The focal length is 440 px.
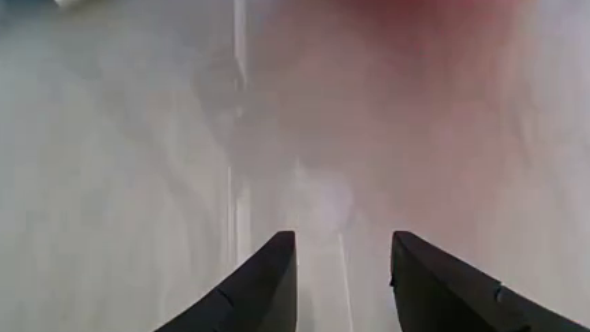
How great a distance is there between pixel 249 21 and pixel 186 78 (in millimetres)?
37

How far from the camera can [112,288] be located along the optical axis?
0.431 ft

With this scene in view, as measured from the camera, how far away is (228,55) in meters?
0.175

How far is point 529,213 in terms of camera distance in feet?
0.429

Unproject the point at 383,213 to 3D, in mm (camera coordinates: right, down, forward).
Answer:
(27, 15, 136)

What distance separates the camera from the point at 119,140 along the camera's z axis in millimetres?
159

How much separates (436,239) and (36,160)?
0.454ft

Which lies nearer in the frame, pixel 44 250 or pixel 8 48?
pixel 44 250

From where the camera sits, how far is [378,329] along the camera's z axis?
0.118 metres

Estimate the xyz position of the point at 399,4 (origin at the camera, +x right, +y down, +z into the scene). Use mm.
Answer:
(43, -66, 181)

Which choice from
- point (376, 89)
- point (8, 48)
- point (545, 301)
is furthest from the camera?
point (8, 48)

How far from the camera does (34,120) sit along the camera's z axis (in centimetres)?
16.8

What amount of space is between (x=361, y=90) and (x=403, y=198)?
1.77 inches

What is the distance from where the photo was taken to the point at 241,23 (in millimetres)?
184

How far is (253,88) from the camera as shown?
166 mm

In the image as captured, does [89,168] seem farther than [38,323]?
Yes

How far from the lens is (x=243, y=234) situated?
0.447 ft

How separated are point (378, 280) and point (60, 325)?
0.092 m

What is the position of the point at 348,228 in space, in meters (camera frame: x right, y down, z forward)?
(0.017, 0.019, 0.134)

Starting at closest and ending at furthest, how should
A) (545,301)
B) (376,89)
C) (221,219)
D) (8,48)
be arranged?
(545,301)
(221,219)
(376,89)
(8,48)

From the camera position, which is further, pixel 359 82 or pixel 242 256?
pixel 359 82

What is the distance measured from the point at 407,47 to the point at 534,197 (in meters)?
0.072
